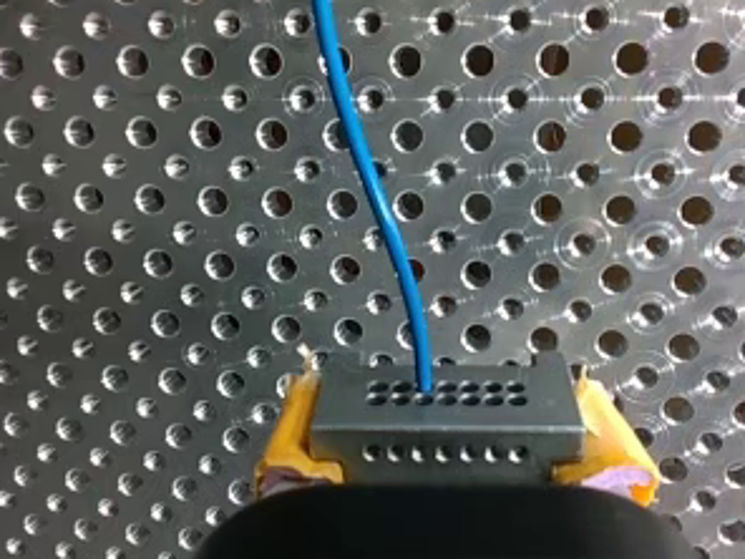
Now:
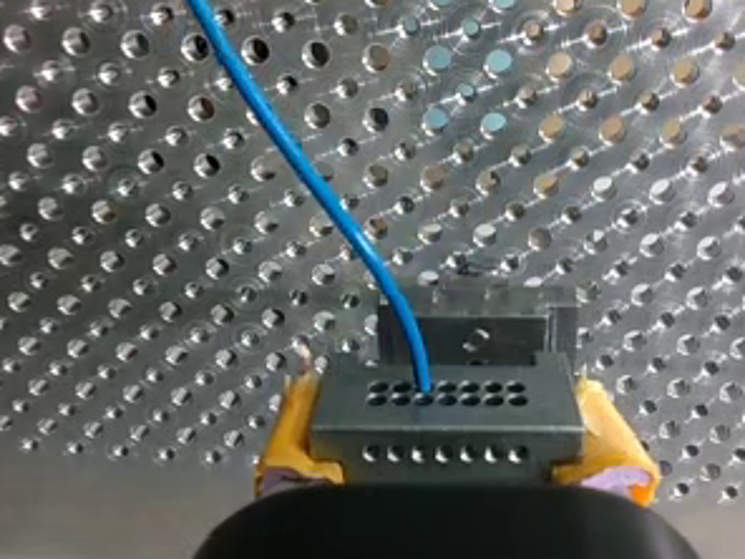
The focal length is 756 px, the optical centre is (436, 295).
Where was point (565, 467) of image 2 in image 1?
moved
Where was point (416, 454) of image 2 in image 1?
moved
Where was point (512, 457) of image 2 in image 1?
moved
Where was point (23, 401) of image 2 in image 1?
out of view
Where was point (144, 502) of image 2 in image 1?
out of view
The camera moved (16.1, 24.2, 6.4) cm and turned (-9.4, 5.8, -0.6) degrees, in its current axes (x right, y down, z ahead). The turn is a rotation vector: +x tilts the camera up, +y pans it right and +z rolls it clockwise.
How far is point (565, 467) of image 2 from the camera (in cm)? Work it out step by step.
In image 1: it moved, so can't triangulate
Depth: about 11.6 cm
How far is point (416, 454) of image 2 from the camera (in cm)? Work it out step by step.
In image 1: it moved, so can't triangulate
Depth: about 11.6 cm
